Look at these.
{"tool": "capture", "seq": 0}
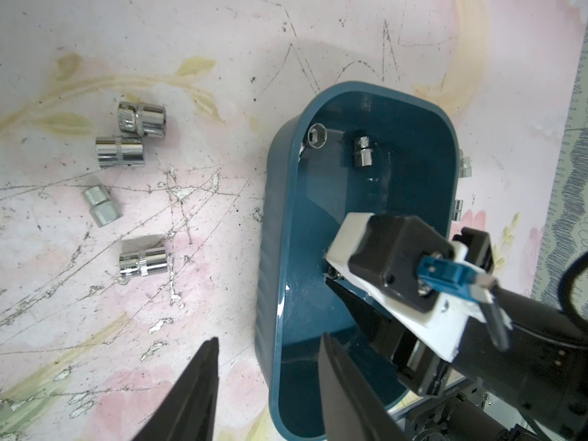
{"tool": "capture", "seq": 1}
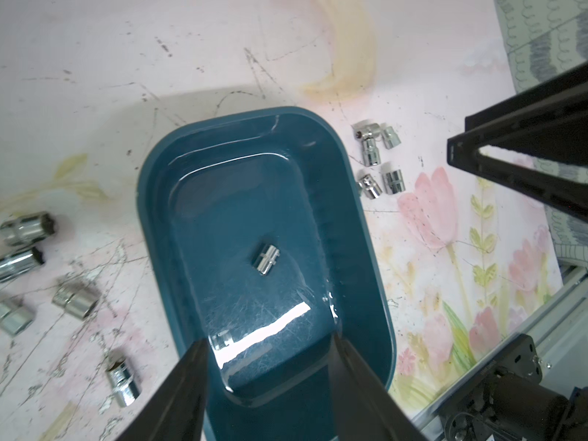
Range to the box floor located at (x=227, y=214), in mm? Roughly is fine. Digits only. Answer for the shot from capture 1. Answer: 231
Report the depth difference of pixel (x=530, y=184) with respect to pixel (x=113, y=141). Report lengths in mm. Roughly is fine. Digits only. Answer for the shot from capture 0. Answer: 312
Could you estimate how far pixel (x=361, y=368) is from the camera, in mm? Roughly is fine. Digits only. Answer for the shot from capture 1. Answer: 79
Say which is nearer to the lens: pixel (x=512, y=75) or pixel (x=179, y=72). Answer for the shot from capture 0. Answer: pixel (x=179, y=72)
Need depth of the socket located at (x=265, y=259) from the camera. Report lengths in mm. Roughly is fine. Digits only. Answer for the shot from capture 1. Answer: 233
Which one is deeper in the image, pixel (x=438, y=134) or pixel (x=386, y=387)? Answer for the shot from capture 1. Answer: pixel (x=438, y=134)
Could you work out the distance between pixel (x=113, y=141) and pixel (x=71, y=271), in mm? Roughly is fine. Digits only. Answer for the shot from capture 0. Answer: 86
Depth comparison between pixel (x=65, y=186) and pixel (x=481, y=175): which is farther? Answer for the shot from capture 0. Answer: pixel (x=481, y=175)
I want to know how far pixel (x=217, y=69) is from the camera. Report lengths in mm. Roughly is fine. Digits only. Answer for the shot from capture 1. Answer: 234
